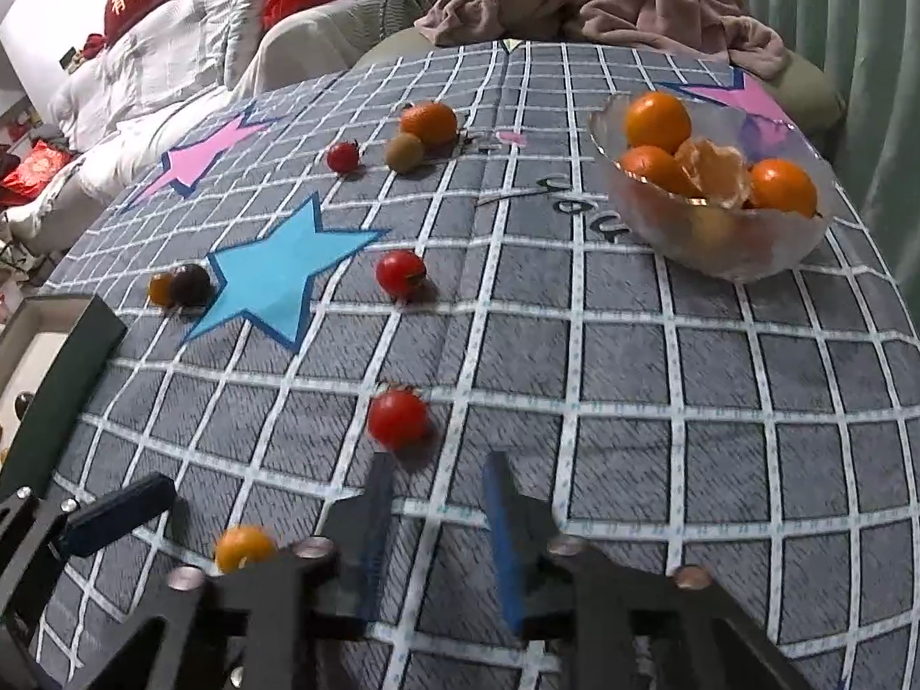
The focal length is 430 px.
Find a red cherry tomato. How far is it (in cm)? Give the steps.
Pixel: (399, 418)
Endpoints: (369, 432), (424, 404)
Size in the image = √((424 - 369)² + (432 - 404)²) = 62 px
Actual size ≈ 2.2 cm
Distance = focal length · actual size / size in the image = 430 · 2.2 / 62 = 15.3 cm
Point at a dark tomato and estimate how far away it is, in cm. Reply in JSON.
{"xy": [191, 284], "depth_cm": 22.1}
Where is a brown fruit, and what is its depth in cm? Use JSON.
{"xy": [406, 152], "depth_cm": 24.7}
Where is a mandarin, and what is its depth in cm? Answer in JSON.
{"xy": [428, 122], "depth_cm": 24.9}
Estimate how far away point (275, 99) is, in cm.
47.1
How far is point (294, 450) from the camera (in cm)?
15.8
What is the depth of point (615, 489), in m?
0.125
